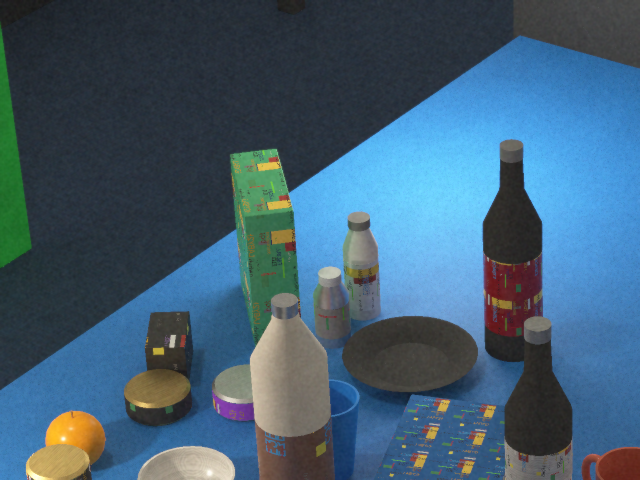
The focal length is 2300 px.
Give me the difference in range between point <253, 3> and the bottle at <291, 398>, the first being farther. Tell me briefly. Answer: 10.7 feet more distance.
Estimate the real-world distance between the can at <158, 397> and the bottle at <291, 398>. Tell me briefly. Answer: My estimate is 1.2 feet.
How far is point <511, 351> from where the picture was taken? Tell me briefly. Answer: It's 9.8 feet away.
